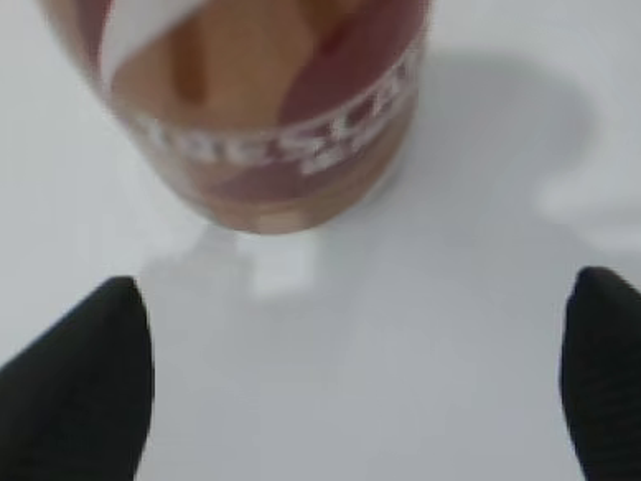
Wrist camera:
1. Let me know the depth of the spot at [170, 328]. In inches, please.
Looks like 5.8 inches.
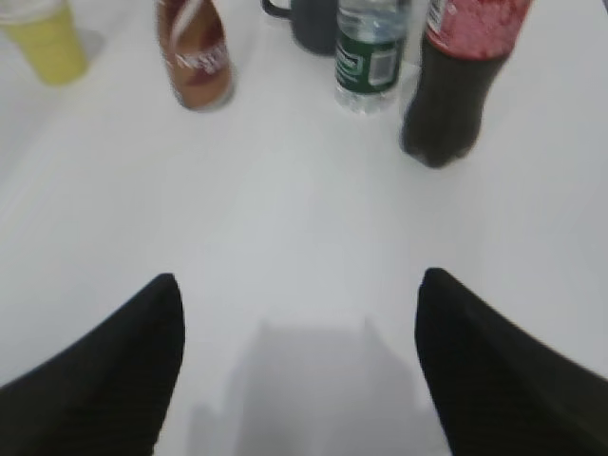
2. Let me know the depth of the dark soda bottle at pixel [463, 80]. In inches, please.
Looks like 11.5 inches.
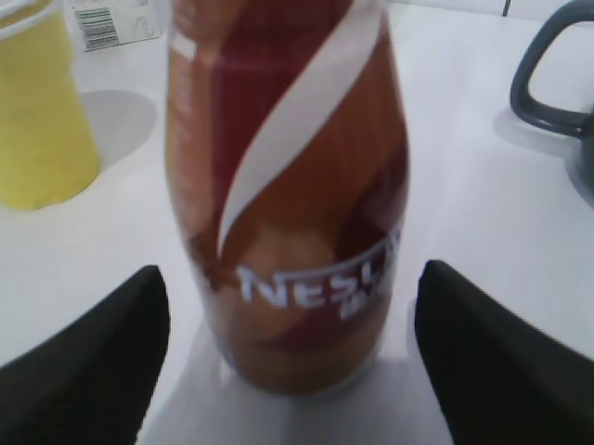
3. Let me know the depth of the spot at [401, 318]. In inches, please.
Looks like 5.6 inches.
